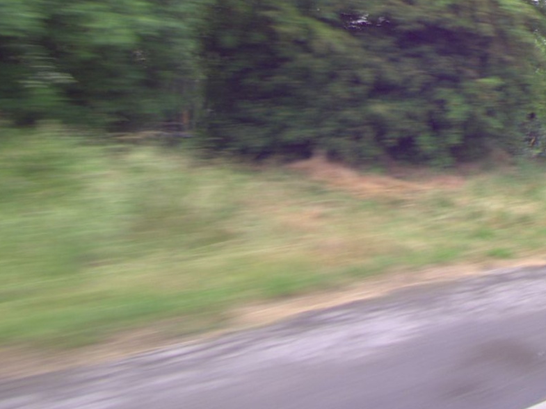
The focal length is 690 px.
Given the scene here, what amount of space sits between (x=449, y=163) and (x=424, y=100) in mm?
1064

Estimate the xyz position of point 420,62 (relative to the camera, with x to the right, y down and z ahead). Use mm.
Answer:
(2198, -2028, 10040)

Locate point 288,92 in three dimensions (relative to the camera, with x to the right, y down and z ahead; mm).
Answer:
(247, -1661, 10734)

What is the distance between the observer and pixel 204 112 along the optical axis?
11.2 meters

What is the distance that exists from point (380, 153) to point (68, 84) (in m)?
4.30

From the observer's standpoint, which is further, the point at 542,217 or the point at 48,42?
the point at 48,42

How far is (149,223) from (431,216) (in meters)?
3.22

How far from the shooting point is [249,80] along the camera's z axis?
34.2 ft

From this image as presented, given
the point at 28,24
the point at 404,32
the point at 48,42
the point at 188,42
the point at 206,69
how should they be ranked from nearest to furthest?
the point at 28,24, the point at 48,42, the point at 188,42, the point at 404,32, the point at 206,69

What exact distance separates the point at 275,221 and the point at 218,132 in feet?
12.5

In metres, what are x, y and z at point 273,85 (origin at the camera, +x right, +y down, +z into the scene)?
(0.02, -1.72, 10.49)

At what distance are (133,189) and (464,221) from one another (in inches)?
137

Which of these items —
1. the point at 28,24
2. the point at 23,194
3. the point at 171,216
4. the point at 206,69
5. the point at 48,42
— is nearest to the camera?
the point at 171,216

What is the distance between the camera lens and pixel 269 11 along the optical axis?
31.1 feet

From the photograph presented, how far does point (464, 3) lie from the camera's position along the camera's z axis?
30.2ft

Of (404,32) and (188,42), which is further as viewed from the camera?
(404,32)

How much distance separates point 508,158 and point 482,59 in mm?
2882

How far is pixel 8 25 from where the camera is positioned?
732 cm

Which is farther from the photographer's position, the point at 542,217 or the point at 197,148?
the point at 197,148

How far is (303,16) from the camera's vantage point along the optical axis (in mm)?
9325

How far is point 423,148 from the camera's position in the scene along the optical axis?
403 inches

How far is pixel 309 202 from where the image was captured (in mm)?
8022

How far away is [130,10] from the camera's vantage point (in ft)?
26.9
